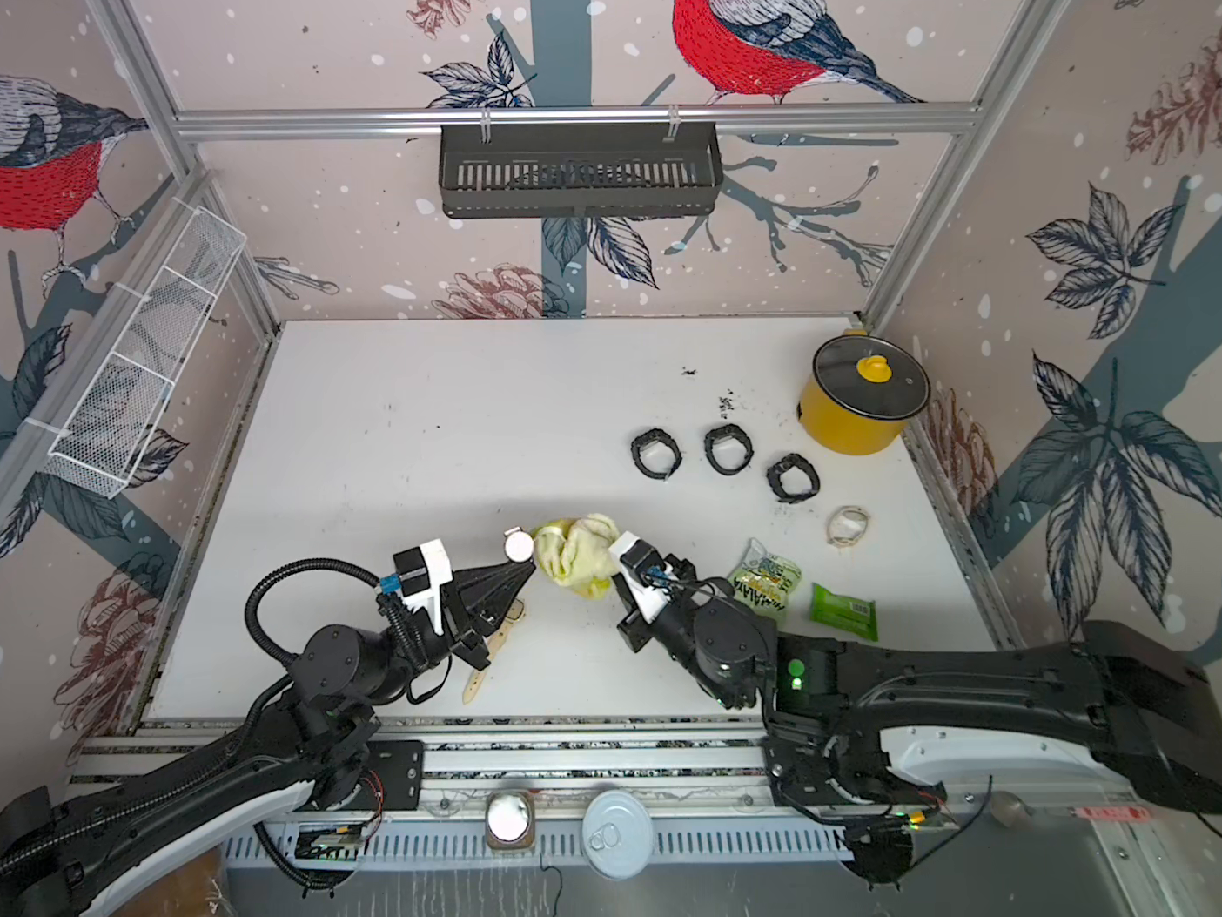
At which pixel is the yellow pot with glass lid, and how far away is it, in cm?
(860, 392), 98.3 cm
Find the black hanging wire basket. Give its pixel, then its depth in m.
(562, 169), 1.079 m
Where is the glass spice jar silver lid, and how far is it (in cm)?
(509, 812), 63.7 cm
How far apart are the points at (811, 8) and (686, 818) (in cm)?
103.3
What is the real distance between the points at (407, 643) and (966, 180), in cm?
106.4
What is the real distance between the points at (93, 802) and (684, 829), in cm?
58.7
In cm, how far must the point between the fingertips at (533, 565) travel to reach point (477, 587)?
6.2
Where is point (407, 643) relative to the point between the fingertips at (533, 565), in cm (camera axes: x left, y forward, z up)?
12.1, -3.6, -6.5
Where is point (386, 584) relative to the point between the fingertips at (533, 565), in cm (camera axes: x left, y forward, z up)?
13.1, -8.3, 0.8
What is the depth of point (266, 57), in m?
0.900
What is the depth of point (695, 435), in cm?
105.8
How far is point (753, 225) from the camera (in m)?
1.126
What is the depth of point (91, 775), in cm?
76.8
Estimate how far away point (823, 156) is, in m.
1.021
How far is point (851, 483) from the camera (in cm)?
100.1
